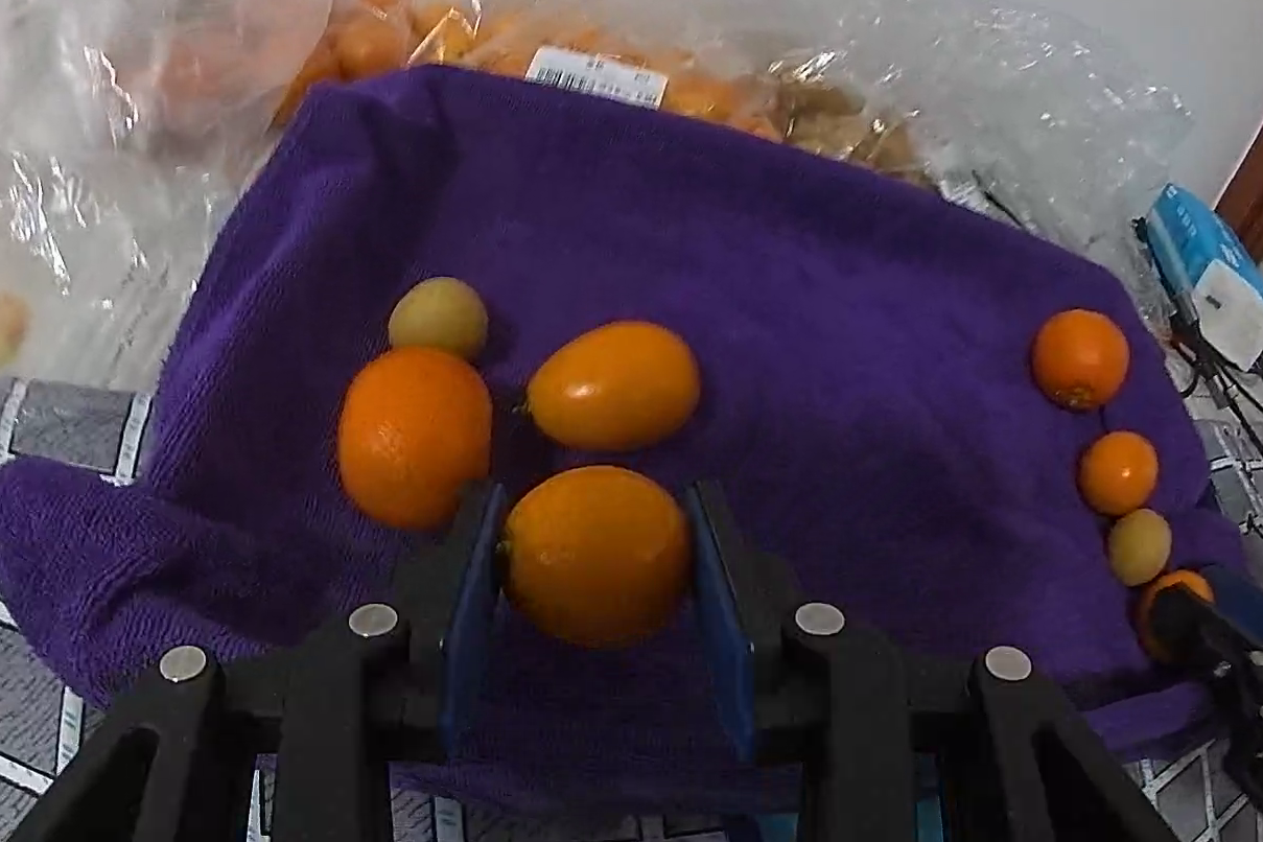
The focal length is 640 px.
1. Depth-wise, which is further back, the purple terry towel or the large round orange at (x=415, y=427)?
The purple terry towel
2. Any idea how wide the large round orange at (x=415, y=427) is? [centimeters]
3.0 cm
